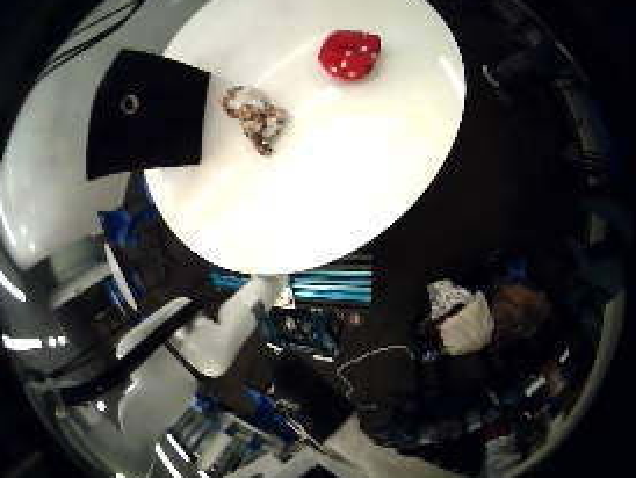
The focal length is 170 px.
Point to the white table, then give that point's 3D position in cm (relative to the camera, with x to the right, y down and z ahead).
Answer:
(326, 191), at (1.6, -9.4, 33.9)

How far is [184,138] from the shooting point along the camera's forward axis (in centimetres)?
32.7

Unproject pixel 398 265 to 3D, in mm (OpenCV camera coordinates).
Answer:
(508, 167, 1044)

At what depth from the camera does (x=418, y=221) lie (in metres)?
0.935

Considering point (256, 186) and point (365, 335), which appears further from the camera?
point (365, 335)

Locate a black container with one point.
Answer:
[145, 117]

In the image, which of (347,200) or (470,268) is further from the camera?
(470,268)

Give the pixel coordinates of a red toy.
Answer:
[349,54]

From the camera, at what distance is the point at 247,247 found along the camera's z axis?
445 millimetres

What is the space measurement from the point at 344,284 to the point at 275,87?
50.8cm

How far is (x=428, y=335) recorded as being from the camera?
89.2 cm

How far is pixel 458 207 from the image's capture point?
838mm

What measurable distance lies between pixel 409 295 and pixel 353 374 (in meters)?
1.197

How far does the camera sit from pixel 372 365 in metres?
1.440

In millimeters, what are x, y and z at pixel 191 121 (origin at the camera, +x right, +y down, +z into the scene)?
(-321, -306, 327)

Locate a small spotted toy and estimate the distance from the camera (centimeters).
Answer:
(256, 119), 26.4 centimeters

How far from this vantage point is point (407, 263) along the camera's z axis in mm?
1021

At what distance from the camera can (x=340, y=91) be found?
26.6 cm

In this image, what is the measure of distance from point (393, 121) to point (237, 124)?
337 millimetres

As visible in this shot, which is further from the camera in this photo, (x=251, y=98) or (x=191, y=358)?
(x=251, y=98)

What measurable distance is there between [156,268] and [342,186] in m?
3.433
